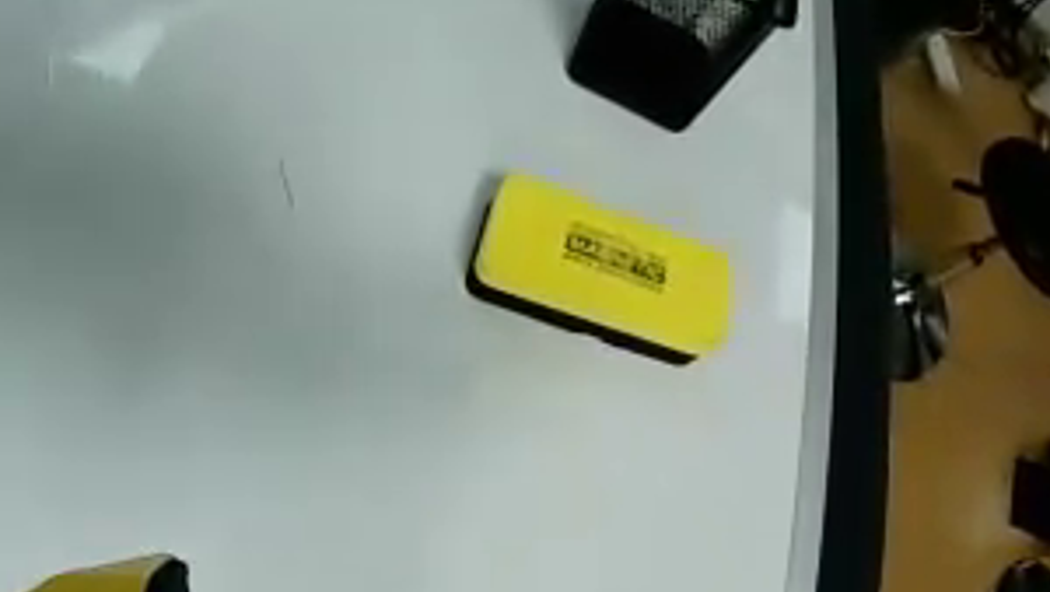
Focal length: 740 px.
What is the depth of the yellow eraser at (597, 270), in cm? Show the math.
Actual span ~ 10.8 cm
Edges: (485, 231), (725, 316)
Span in pixels = sqrt((725 - 485)**2 + (316 - 231)**2) = 255 px
Depth = focal length * actual span / span in pixels = 740 * 10.8 / 255 = 31.3 cm
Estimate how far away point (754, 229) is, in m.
0.382
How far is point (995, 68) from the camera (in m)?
2.299
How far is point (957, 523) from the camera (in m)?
1.390
